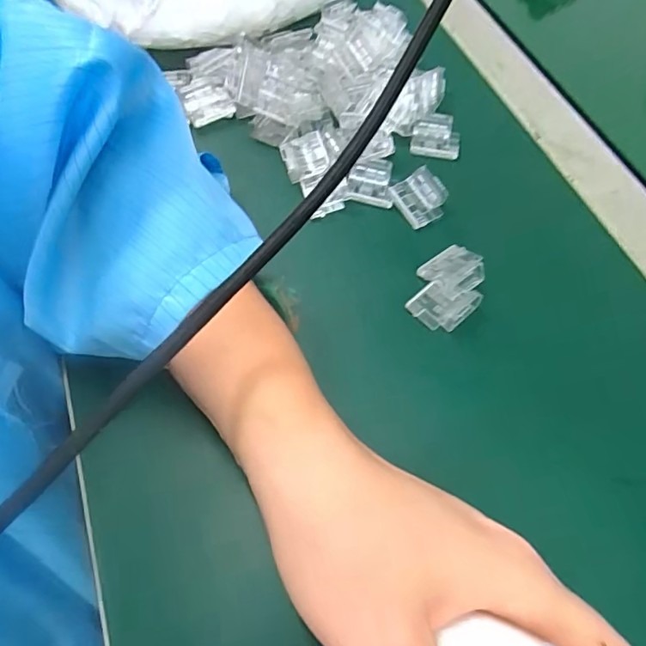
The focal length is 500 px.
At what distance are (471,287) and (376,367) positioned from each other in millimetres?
63

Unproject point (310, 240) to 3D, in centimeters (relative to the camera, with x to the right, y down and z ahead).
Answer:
(-0.7, -4.5, 27.2)

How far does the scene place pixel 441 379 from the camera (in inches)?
9.82

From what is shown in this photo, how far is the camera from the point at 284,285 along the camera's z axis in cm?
26.1

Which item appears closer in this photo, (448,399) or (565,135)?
(448,399)

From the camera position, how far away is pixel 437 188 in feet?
0.92

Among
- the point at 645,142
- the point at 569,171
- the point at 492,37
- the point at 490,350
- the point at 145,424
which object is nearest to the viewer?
the point at 145,424

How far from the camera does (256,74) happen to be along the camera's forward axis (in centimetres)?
30.5

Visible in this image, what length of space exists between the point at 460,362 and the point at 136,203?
0.17 m

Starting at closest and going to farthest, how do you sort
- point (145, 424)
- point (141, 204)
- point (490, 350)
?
point (141, 204)
point (145, 424)
point (490, 350)

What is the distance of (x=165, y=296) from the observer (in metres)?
0.18

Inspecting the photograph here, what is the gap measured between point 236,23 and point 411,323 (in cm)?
23.7

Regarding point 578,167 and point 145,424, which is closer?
point 145,424

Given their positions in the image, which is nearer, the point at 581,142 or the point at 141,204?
the point at 141,204

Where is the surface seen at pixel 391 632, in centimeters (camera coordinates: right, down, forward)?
(1.7, 7.8, 12.5)

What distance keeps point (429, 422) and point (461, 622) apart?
0.12 metres

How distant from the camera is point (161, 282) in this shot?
18.3 cm

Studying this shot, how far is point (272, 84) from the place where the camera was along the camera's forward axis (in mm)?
296

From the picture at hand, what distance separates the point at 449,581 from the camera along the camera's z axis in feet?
0.43

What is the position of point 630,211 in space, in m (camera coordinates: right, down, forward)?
(0.182, -0.066, 0.295)

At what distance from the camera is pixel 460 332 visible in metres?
0.25

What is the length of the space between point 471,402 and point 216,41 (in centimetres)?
28.1

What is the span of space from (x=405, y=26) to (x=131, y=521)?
0.34m
